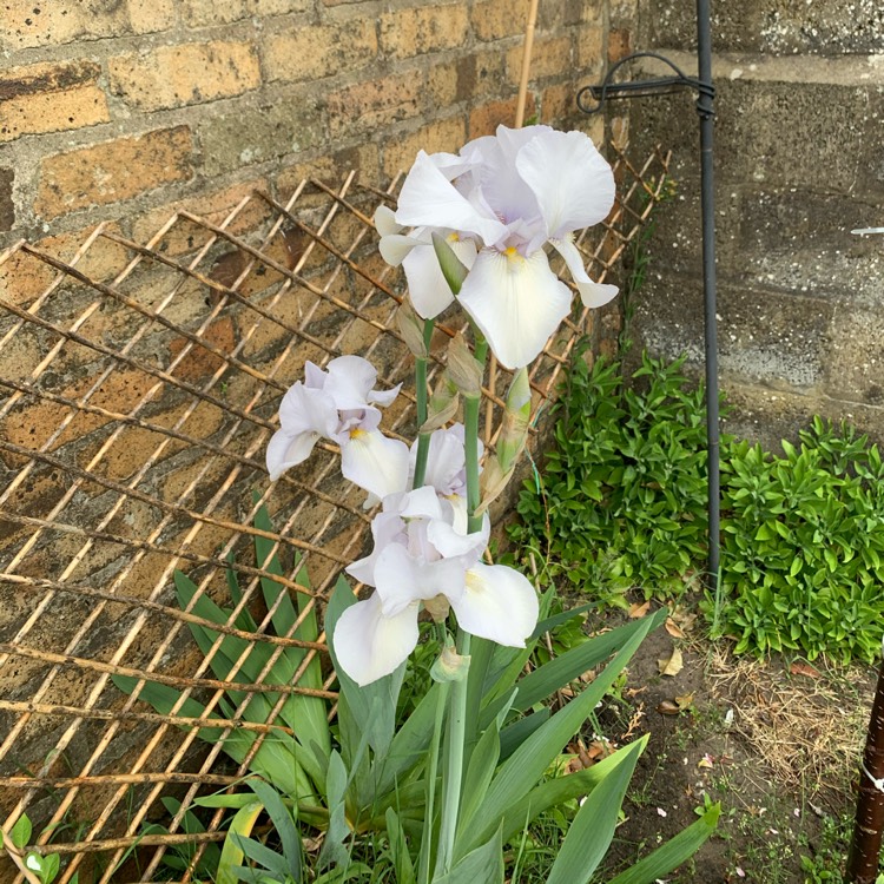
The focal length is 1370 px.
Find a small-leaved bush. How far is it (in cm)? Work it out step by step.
Position in the image: (622, 483)
Edges: (604, 601), (646, 356)
Apparent size = √((646 - 604)² + (601 - 356)²) = 249 px
True size ≈ 37.1 cm
Depth = focal length × true size / apparent size = 1370 × 37.1 / 249 = 204.1 cm
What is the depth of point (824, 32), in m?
1.83
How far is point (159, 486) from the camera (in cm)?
135.0
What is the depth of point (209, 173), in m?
1.31
